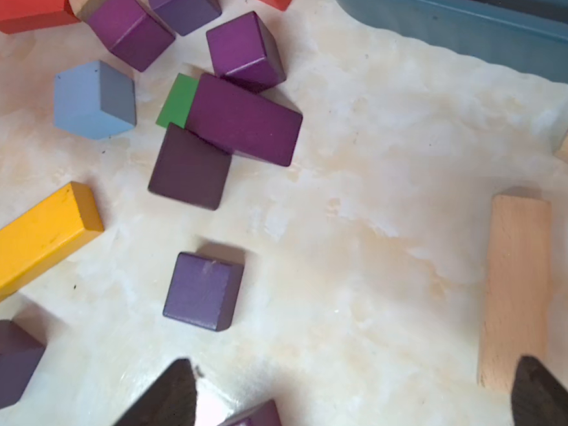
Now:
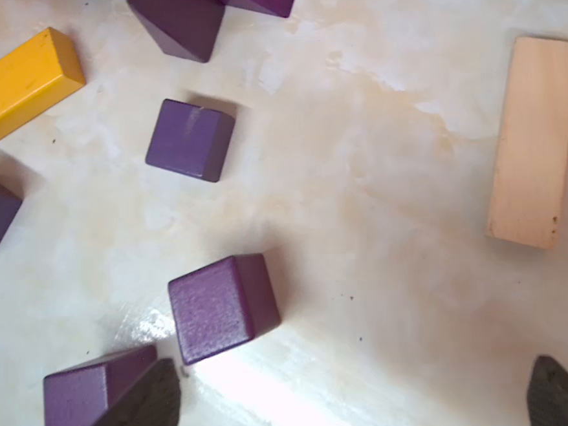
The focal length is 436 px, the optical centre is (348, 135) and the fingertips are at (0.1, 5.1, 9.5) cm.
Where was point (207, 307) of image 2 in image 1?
out of view
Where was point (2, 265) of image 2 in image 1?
[27, 412]
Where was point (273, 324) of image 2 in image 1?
out of view
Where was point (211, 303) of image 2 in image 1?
out of view
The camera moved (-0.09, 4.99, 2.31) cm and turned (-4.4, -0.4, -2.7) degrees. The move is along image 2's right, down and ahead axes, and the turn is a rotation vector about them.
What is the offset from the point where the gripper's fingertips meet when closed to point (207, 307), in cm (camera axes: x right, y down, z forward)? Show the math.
In image 1: out of view, so can't triangulate
Estimated depth ≈ 16.2 cm
Right of the camera ≈ -5.3 cm
Down from the camera ≈ 6.0 cm
Offset = (right, down, depth) − fingertips = (-5.3, 6.0, 16.2) − (0.1, 5.1, 9.5) = (-5.4, 0.9, 6.7) cm
Would the fingertips close on that exact spot? no
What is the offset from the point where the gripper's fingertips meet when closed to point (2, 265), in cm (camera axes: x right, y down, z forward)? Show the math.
In image 1: (27, 412)
Lens distortion: small, but non-square pixels can throw off triangulation
Estimated depth ≈ 21.5 cm
Right of the camera ≈ -17.1 cm
Down from the camera ≈ 6.0 cm
Offset = (right, down, depth) − fingertips = (-17.1, 6.0, 21.5) − (0.1, 5.1, 9.5) = (-17.2, 0.9, 12.0) cm
Would the fingertips close on that exact spot? no
